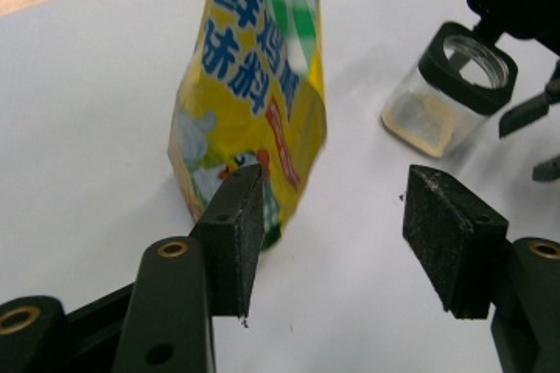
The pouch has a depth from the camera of 15.2 cm.
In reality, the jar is 6.8 cm wide.
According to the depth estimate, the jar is 25.6 cm from the camera.
